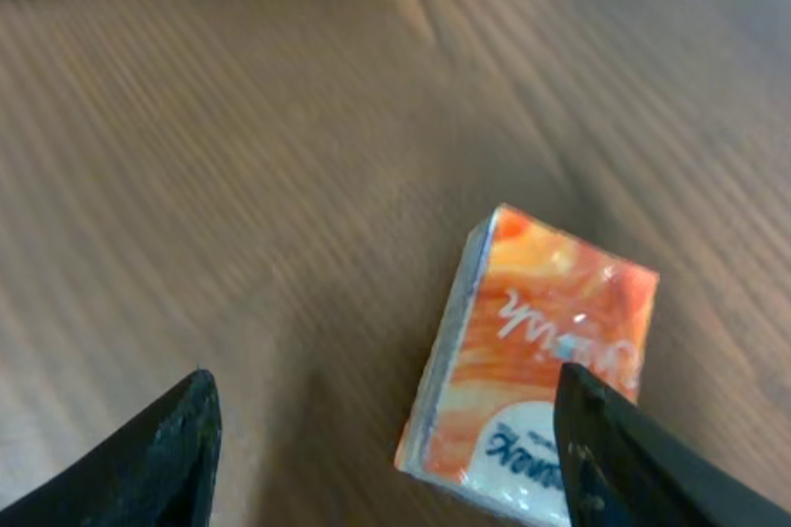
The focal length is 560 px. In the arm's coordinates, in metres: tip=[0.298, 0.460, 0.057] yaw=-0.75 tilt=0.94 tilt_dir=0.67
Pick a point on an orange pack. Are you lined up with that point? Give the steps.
Orange pack: pixel (550, 301)
Where the gripper would land if it went straight down: (329, 453)
Error right in the picture: about 0.053 m
Error up in the picture: about 0.036 m
Picture right, in the arm's axes = (cos(yaw), sin(yaw)) = (cos(-0.75), sin(-0.75)) = (0.732, -0.682)
Picture up, in the arm's axes = (-sin(yaw), cos(yaw)) = (0.682, 0.732)
Move = error right * picture right + error up * picture up = 0.053 * (0.732, -0.682) + 0.036 * (0.682, 0.732) = (0.063, -0.010) m
Goal = tip + move = (0.298, 0.460) + (0.063, -0.010) = (0.361, 0.450) m
Distance to move = sqrt(0.063^2 + (-0.010)^2) = 0.064 m
Lined up (within 0.02 m)? 0.064 >= 0.02, so no
